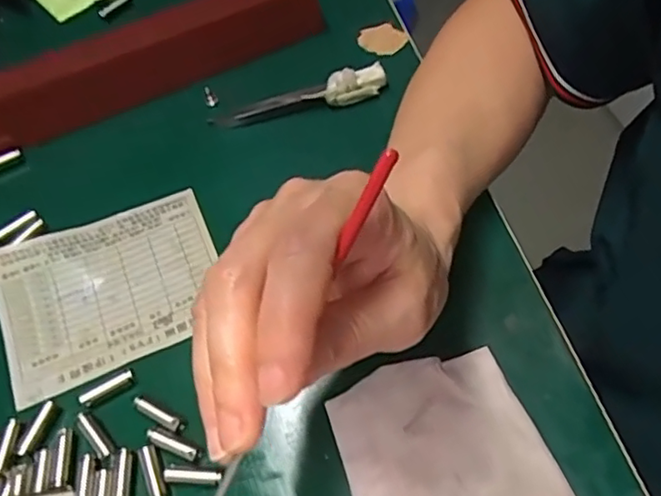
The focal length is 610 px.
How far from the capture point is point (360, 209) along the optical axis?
16.4cm

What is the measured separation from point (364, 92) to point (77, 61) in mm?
161

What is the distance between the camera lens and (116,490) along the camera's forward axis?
26.0 cm

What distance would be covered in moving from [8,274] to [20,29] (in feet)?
0.70

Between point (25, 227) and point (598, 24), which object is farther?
point (25, 227)

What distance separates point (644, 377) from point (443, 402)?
0.09 meters

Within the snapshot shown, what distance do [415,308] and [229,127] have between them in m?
0.22

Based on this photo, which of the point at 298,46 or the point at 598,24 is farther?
the point at 298,46

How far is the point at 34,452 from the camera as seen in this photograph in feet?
0.91

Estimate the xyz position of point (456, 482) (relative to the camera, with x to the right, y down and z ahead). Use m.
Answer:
(0.052, 0.097, 0.246)

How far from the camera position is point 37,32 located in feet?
1.50

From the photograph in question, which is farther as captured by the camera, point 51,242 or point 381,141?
point 381,141

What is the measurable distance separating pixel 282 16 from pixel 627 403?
11.99 inches

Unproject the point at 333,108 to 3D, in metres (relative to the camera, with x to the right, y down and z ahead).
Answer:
(0.003, -0.083, 0.370)

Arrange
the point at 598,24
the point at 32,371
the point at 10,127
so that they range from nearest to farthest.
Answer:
the point at 598,24 < the point at 32,371 < the point at 10,127

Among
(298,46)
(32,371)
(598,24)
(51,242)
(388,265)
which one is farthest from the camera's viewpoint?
(298,46)

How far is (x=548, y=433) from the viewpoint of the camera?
10.09 inches

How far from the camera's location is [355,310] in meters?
0.18

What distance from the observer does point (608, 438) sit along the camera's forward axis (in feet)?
0.83

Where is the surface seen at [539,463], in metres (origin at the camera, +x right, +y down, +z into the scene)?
(0.086, 0.089, 0.243)

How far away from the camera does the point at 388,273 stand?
0.20 metres

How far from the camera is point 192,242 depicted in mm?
331

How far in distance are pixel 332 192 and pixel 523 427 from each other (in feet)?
0.47
